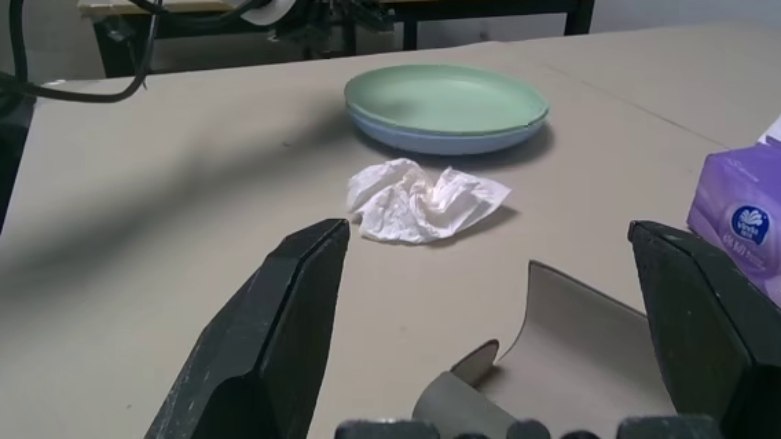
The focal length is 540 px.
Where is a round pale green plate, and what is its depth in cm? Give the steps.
Location: (450, 101)
Edge pixels: (345, 95), (547, 104)
Size in pixels = √((547 − 345)² + (104 − 95)²) = 202 px
Actual size ≈ 18.8 cm
Distance = focal length × actual size ÷ size in pixels = 540 × 18.8 ÷ 202 = 50.3 cm
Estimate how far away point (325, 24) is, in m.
0.467
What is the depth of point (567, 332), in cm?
25.6
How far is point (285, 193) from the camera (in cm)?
39.2
